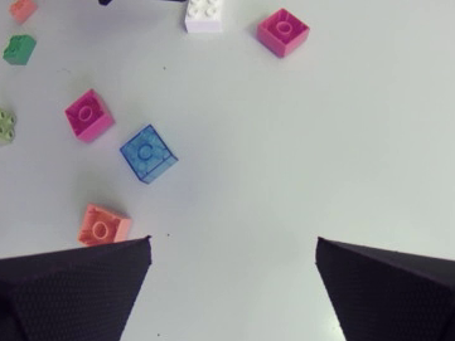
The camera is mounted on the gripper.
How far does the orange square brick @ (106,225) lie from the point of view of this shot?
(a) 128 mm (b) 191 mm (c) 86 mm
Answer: (b) 191 mm
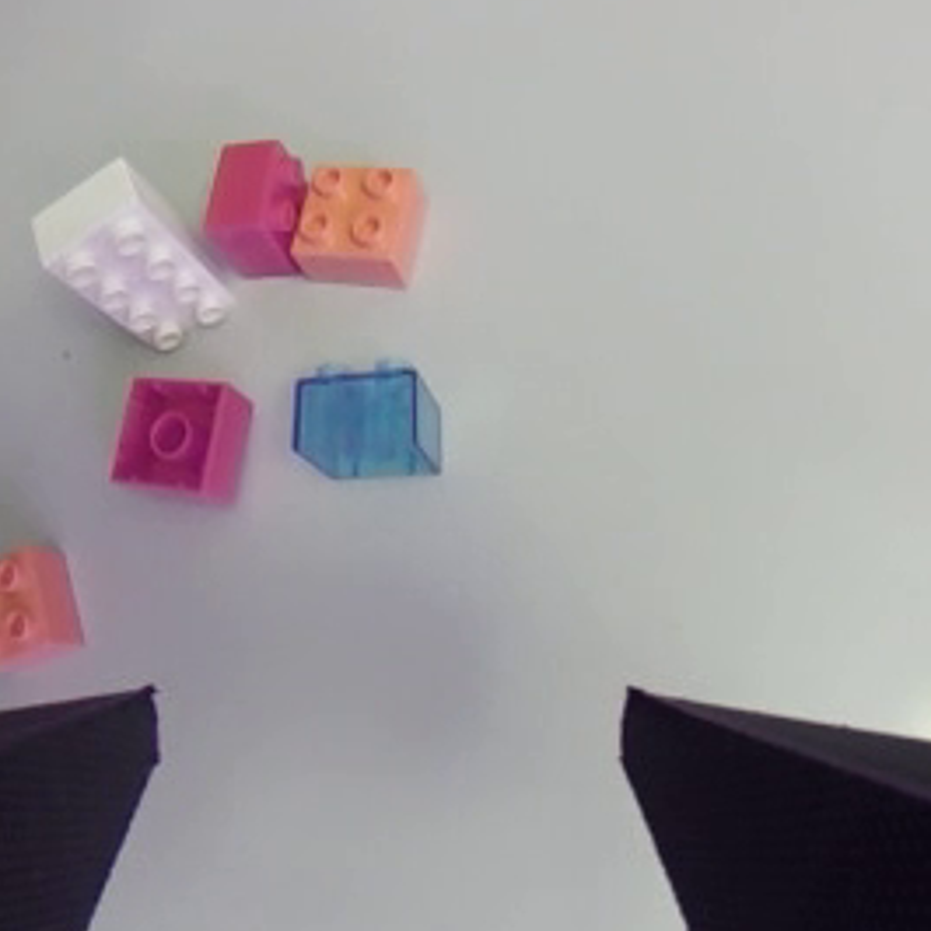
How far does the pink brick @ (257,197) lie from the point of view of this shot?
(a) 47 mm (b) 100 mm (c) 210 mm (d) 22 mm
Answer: (c) 210 mm
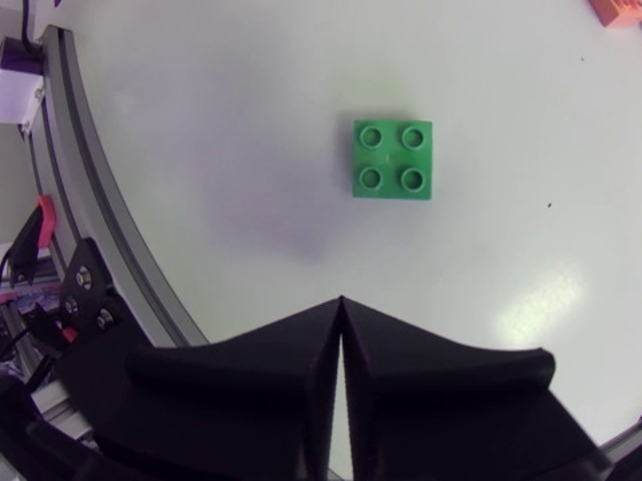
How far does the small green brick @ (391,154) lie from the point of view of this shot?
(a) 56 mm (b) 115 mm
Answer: (b) 115 mm
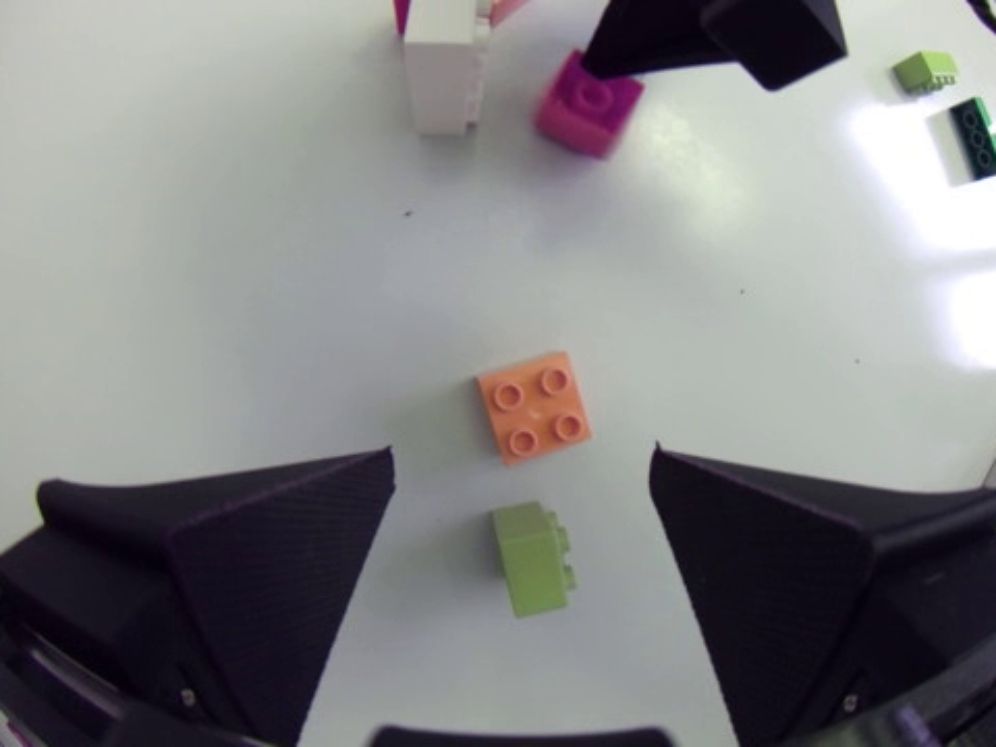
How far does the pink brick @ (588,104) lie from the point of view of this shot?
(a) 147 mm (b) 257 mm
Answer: (a) 147 mm
